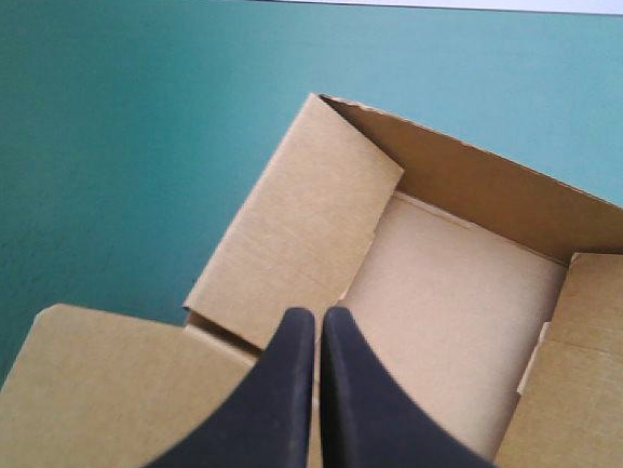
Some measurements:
[request] Give a pixel on the tray, and its distance along the optical axis in millimetres.
[reply] (452, 317), 438 mm
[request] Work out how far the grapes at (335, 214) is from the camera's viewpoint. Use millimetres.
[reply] I'd need a view that shows the grapes, and this one doesn't.
